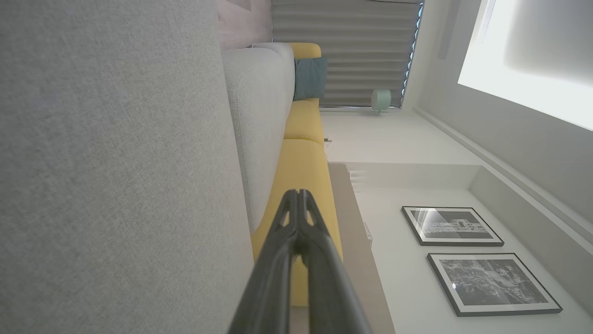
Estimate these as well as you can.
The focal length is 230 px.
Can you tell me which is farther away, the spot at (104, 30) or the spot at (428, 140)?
My answer is the spot at (428, 140).
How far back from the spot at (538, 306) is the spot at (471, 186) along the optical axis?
Roughly 0.99 m farther from the camera.
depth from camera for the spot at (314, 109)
About 2.52 m from the camera.
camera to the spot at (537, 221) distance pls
The camera is 1.54 m from the spot at (537, 221).
